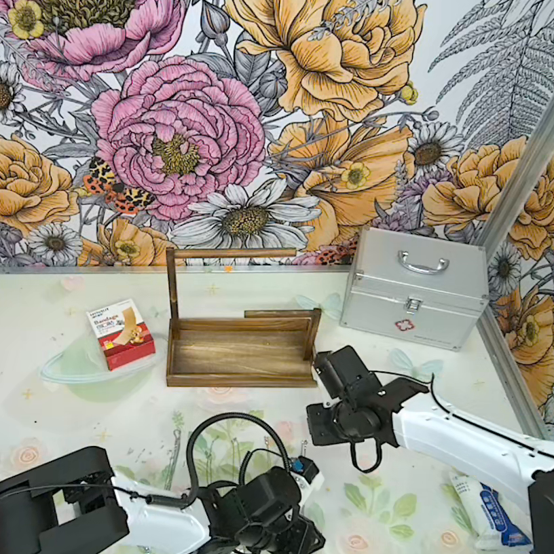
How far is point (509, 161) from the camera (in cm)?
106.0
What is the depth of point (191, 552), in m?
0.627
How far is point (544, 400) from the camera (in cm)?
103.4
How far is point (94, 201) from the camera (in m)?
1.133
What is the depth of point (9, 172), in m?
1.073
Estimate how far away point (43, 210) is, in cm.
115.1
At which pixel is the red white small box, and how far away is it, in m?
(124, 339), 1.057 m
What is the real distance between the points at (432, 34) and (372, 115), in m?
0.160
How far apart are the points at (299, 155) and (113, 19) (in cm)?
42.2
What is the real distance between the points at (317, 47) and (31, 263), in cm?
80.1
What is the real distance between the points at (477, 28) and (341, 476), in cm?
80.2
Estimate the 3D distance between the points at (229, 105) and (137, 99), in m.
0.172
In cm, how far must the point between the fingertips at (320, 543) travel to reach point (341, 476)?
14.2
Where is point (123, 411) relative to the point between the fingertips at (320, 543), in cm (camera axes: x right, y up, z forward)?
-34.5, 17.4, 19.7
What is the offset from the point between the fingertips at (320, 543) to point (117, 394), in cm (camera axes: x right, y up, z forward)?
-35.9, 20.4, 20.8
